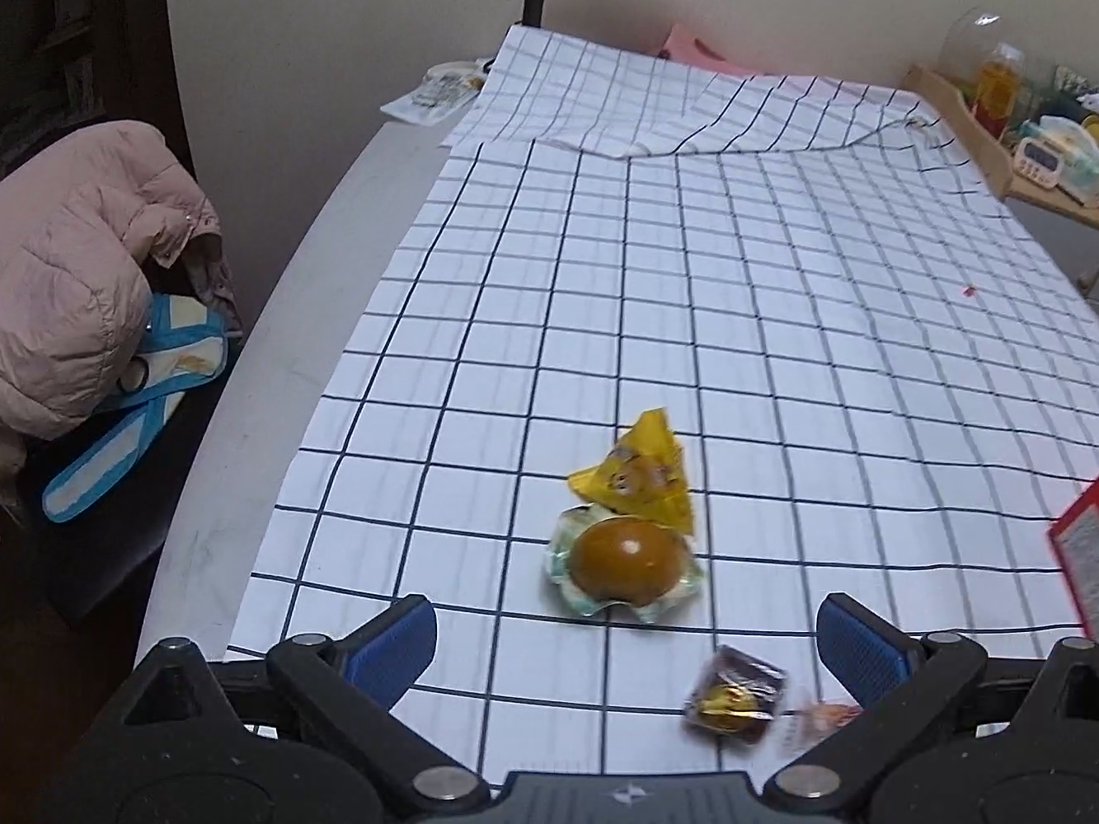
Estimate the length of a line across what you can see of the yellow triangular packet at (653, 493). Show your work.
True size ≈ 5.6 cm
Edges: (613, 445), (691, 539)
Size in the image = √((691 - 613)² + (539 - 445)²) = 122 px
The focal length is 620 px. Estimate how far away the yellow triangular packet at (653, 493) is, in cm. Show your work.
Depth = focal length · true size / size in the image = 620 · 5.6 / 122 = 28.5 cm
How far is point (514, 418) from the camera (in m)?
0.33
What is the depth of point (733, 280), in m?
0.44
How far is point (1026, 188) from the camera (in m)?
0.70
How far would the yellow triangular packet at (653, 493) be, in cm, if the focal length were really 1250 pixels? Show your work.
Depth = focal length · true size / size in the image = 1250 · 5.6 / 122 = 57.4 cm
